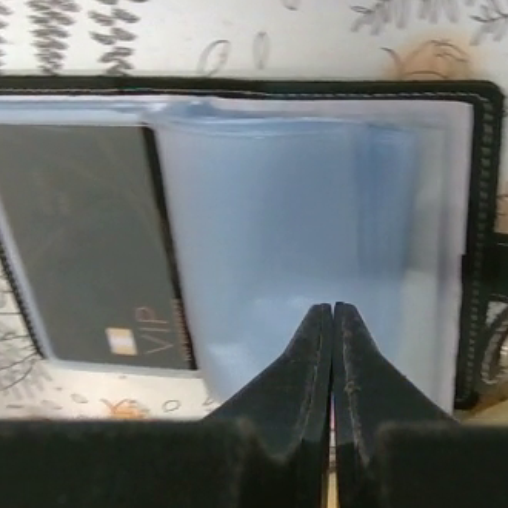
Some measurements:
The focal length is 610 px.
1. From the camera's view, if the gripper moved a little rightward, would the space between it and the black credit card at (x=73, y=188) get larger or smaller?
larger
2. To approach the black credit card at (x=73, y=188) from its side facing away from the gripper, should you come in from the right or left, in the camera's view?
left
